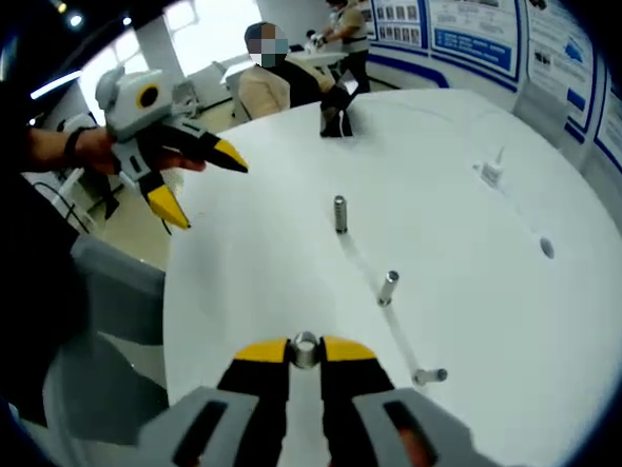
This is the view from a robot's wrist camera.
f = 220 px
camera-to-point at column 123, row 261 distance (centimetres):
24
the point at column 464, row 337 depth (centimetres):
18
lens-to-point at column 405, row 86 distance (centimetres):
242
the point at column 446, row 179 z-depth (centimetres):
32
est. distance the point at column 446, row 179 to the point at column 464, row 337 (centimetres):
26
closest to lens, the point at column 422, row 316 or the point at column 194, row 259:
point at column 422, row 316
lens-to-point at column 352, row 281 distance (centimetres):
25
